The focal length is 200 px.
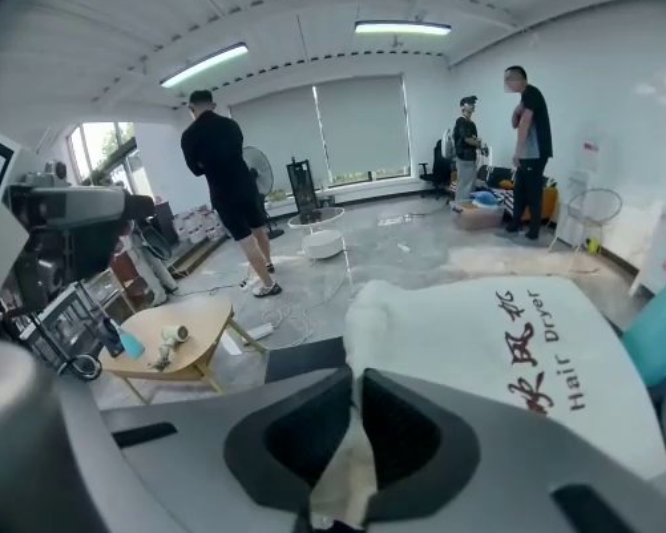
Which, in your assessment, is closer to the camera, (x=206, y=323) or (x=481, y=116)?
(x=206, y=323)

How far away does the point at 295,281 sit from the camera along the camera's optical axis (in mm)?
1917

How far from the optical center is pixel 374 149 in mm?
3659

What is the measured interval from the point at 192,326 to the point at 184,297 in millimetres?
1744

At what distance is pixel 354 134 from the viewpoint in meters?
3.526

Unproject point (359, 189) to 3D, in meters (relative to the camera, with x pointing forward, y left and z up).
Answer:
(3.917, -0.518, 1.571)

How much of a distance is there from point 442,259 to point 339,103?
139.16 inches

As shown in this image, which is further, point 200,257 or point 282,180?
point 282,180

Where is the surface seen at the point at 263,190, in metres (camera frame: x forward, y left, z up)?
(3.010, 1.090, 1.177)

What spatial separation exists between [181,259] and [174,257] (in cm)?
19.5

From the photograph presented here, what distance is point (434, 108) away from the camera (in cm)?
305.1

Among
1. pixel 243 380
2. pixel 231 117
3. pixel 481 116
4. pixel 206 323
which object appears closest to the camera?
pixel 206 323

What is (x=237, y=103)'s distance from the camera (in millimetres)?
3184

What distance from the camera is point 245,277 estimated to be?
2230 mm

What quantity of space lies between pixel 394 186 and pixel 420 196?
0.575 m

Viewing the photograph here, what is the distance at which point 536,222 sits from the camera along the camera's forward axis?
1.469 m

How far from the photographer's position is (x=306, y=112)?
3.326 meters

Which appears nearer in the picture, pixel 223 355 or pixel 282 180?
pixel 223 355

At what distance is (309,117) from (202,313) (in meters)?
3.909

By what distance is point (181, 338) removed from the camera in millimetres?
755

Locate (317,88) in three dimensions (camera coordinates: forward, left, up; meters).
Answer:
(3.095, 0.387, 3.334)

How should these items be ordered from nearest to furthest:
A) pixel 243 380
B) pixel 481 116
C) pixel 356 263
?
pixel 243 380
pixel 356 263
pixel 481 116

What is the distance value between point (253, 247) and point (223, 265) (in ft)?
4.709
